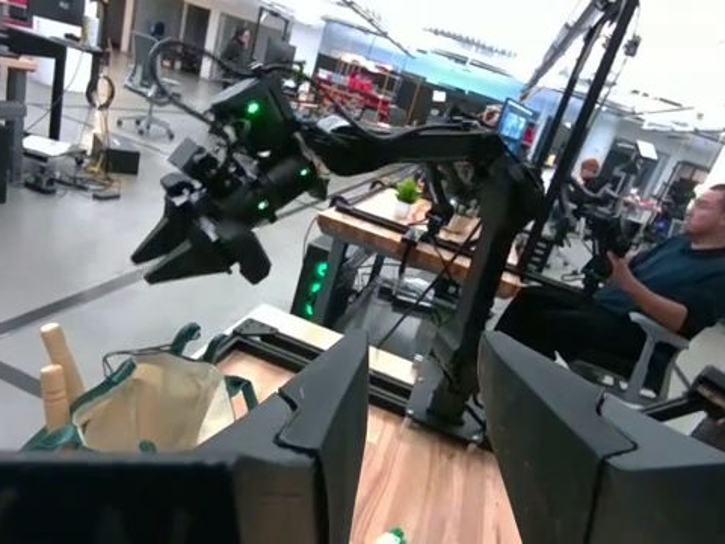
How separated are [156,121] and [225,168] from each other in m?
5.817

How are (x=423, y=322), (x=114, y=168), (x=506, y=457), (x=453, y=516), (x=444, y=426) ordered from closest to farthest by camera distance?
1. (x=506, y=457)
2. (x=453, y=516)
3. (x=444, y=426)
4. (x=423, y=322)
5. (x=114, y=168)

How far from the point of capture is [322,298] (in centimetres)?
219.1

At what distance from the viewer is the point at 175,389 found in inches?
20.24

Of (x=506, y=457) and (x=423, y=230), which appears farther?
(x=423, y=230)

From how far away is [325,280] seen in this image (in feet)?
7.112

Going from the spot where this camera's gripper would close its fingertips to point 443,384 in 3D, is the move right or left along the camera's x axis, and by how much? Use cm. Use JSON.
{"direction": "right", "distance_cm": 11.5}

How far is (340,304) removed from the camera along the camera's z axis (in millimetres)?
2446

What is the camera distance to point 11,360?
1.916 m

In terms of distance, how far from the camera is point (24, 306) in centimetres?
228.1

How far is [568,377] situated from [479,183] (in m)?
0.631

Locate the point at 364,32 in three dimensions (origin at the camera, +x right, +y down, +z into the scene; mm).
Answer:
(26, -2548, 5210)

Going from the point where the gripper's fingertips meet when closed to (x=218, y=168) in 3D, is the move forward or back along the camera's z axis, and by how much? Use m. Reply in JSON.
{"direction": "forward", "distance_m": 0.369}

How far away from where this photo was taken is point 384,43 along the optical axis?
17.130 ft

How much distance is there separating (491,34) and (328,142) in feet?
16.980

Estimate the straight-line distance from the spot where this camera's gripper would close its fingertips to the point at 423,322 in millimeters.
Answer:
2772

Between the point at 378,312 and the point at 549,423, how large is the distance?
2839 mm

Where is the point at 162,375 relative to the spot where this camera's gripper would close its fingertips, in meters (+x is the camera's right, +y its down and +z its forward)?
(-0.222, 0.087, 0.404)

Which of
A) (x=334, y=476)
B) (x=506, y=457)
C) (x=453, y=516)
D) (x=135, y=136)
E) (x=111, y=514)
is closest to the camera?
(x=111, y=514)

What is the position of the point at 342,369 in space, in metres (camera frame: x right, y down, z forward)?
(-0.003, 0.017, 0.084)

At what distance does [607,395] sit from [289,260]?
12.139 ft

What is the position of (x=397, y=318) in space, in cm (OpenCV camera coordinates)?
(21.4, 27.6, 292.3)

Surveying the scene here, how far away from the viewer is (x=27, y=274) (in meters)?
2.561

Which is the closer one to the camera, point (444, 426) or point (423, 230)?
point (444, 426)

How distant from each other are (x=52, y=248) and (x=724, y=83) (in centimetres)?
574.5

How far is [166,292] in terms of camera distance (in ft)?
9.168

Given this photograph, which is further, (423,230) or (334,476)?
(423,230)
